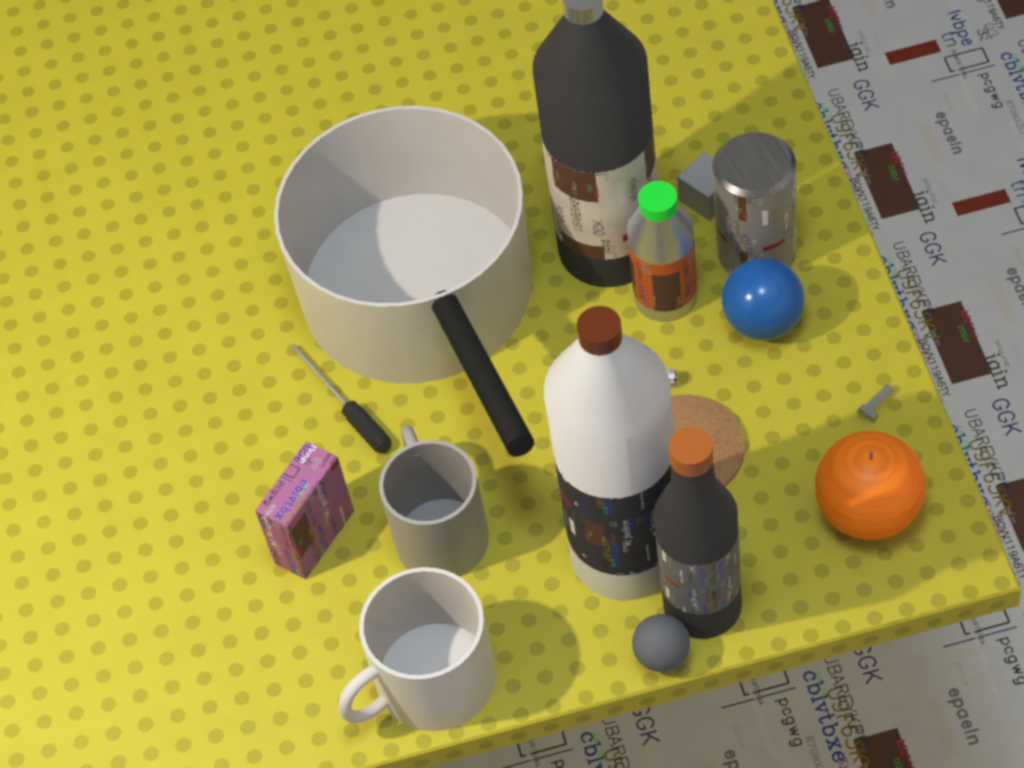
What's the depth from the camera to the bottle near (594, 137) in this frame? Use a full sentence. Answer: Seen from the camera, the bottle near (594, 137) lies at a depth of 1.90 m.
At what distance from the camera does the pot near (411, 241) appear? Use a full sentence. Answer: The distance from the camera to the pot near (411, 241) is 2.11 m.
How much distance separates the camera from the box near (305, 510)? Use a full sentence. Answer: Along the camera's viewing axis, the box near (305, 510) is 1.89 m out.
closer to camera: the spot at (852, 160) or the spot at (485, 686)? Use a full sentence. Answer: Of the spot at (852, 160) and the spot at (485, 686), nearest the camera position is the spot at (485, 686).
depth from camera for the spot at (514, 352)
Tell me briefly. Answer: The camera depth at the spot at (514, 352) is 2.04 m.
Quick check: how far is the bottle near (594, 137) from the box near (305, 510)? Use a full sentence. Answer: The straight-line distance between the bottle near (594, 137) and the box near (305, 510) is 0.36 m.
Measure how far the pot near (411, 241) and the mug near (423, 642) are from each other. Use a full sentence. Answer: Taking depth into account, the pot near (411, 241) and the mug near (423, 642) are 0.38 m apart.
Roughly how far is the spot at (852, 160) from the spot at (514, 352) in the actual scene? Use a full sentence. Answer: The segment joining the spot at (852, 160) and the spot at (514, 352) has a length of 1.13 m.
